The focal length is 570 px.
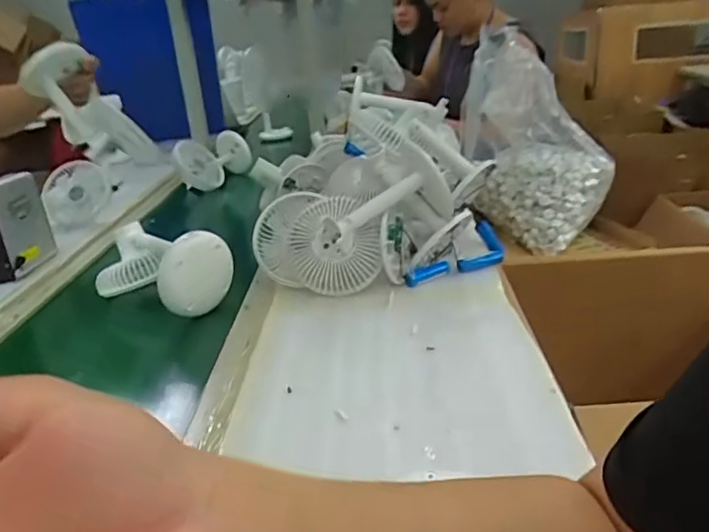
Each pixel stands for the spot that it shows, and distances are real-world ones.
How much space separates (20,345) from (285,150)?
1239 mm

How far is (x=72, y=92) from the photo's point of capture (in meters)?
1.025

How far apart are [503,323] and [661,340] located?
0.413 metres

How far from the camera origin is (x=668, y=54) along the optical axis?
2.078 metres

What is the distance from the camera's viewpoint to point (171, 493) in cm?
18.3

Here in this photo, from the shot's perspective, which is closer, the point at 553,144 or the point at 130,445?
the point at 130,445

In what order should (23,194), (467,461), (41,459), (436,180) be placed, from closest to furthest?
(41,459) < (467,461) < (436,180) < (23,194)

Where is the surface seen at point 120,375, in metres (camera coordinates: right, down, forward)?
(-0.336, 0.157, 0.825)

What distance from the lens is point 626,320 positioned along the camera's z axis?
0.889m

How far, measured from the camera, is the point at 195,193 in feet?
4.751

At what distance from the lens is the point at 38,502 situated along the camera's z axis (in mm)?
168

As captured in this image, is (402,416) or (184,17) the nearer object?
(402,416)

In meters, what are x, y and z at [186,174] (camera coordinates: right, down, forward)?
(-0.418, -0.226, 1.426)

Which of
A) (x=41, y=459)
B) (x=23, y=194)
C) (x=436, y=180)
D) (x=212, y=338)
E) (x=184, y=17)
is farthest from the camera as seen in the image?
(x=184, y=17)

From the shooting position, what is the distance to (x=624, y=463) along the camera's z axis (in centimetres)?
30.3

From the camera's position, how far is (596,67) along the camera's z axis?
2101 millimetres

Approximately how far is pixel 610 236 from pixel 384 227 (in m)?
0.596

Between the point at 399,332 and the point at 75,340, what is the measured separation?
1.756 ft

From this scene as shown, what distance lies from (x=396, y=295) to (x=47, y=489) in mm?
584

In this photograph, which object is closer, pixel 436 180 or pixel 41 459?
pixel 41 459

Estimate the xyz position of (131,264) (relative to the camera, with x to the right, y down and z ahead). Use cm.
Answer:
(-31.7, -0.2, 81.5)

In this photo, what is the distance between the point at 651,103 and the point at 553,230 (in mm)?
1412

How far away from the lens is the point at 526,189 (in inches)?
41.55
